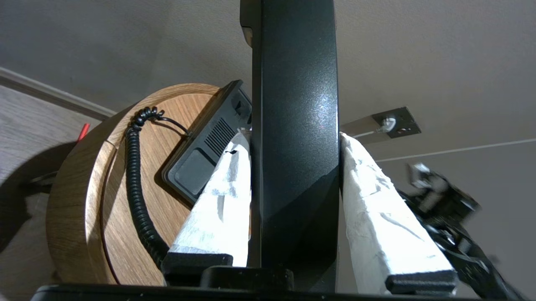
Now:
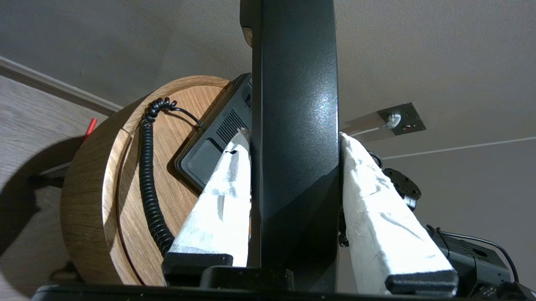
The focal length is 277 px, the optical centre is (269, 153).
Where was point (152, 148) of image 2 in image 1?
[139, 157]
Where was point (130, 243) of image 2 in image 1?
[115, 258]
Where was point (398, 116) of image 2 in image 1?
[392, 120]
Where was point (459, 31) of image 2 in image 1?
[452, 36]
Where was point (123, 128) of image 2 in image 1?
[107, 140]
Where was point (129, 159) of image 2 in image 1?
[114, 172]
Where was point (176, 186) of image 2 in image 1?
[164, 197]
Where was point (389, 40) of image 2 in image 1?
[382, 45]
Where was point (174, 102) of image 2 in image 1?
[161, 111]
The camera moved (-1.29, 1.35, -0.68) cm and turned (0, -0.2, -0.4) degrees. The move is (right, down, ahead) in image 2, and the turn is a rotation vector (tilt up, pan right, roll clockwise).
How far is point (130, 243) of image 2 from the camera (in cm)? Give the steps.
Match in image 1: (115, 258)
Lens distortion: small
With the camera's turn undone = (115, 258) rotated by (0, 0.2, 0.4) degrees = (116, 257)
Parallax in x = 116 - 130 = -14 px
Pixels from centre = 116 - 269 = -153 px
Depth = (focal length · move right - pixels from centre · move ahead) / parallax = (277 · (-1.29) - (-153) · (-0.68)) / (-14) = (-357.33 - 104.04) / (-14) = -461.37 / (-14) = 33.0 cm
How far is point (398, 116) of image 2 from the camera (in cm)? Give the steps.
Match in image 1: (392, 120)
Lens distortion: small
With the camera's turn undone = (392, 120) rotated by (0, 0.2, 0.4) degrees = (393, 121)
Parallax in x = 393 - 398 = -5 px, too small to triangulate
Depth ≈ 75.4 cm
